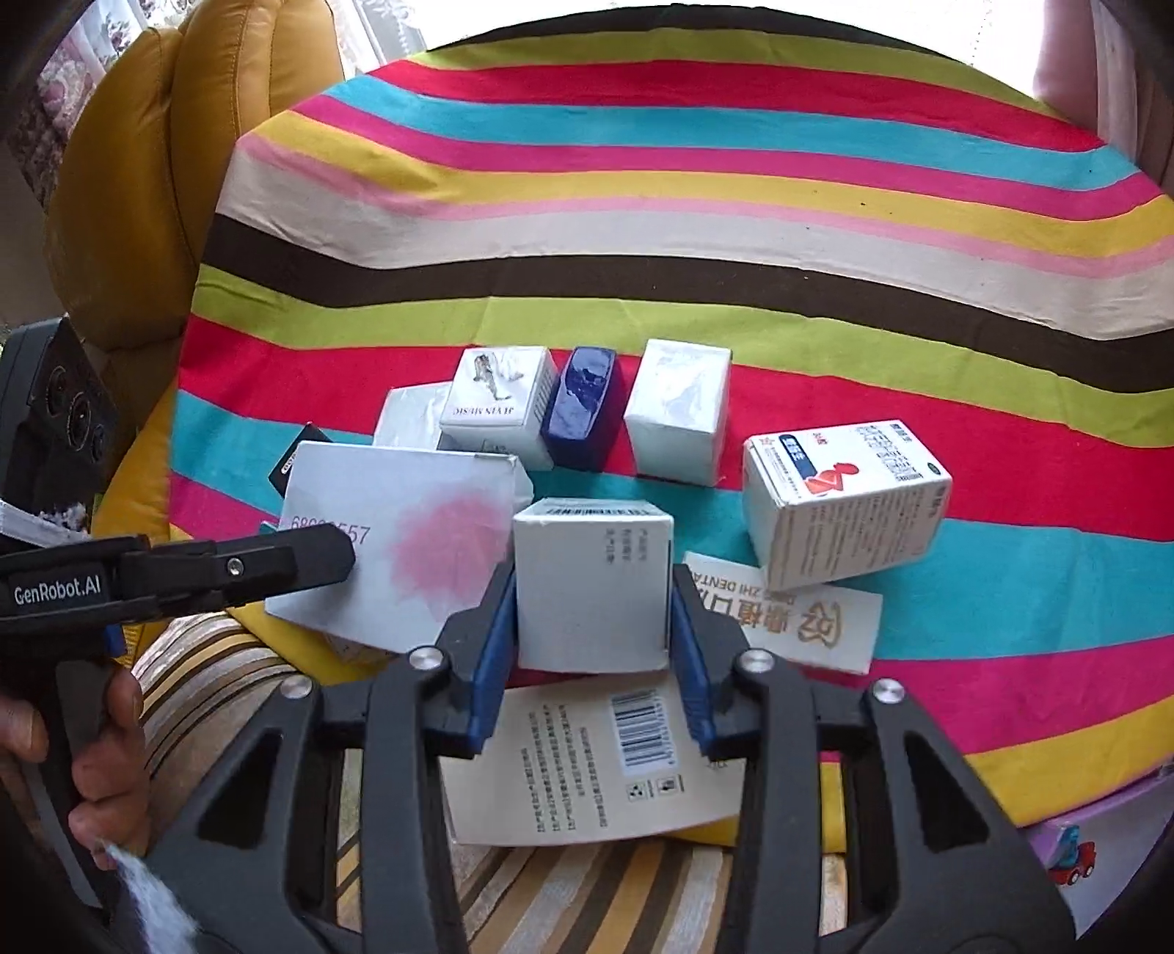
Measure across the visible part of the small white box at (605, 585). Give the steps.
Real size: about 3.7 cm
Edge pixels: (516, 585), (671, 585)
Size in pixels = 671 - 516 = 155 px
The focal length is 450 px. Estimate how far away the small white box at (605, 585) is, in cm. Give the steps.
Depth = focal length * real size / size in pixels = 450 * 3.7 / 155 = 10.7 cm
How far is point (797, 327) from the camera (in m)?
0.217
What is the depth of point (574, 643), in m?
0.104
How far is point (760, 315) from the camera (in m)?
0.225
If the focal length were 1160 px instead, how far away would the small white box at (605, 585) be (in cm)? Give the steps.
Depth = focal length * real size / size in pixels = 1160 * 3.7 / 155 = 27.7 cm
